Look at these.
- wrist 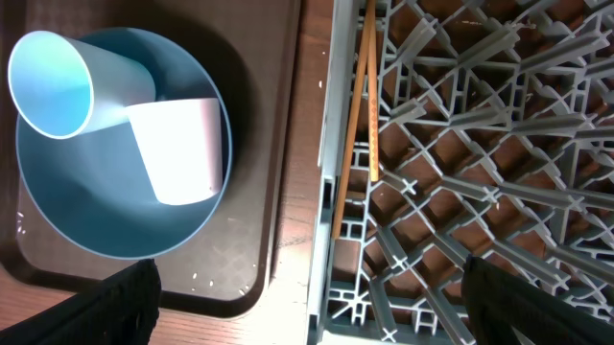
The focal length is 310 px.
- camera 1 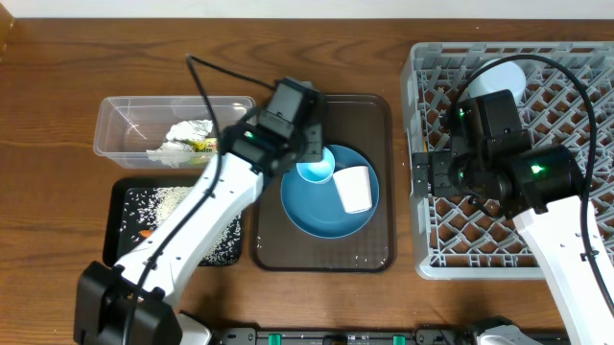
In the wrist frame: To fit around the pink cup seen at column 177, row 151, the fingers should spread 6.5cm.
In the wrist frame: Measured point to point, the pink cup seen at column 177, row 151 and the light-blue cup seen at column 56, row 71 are 12.3cm apart.
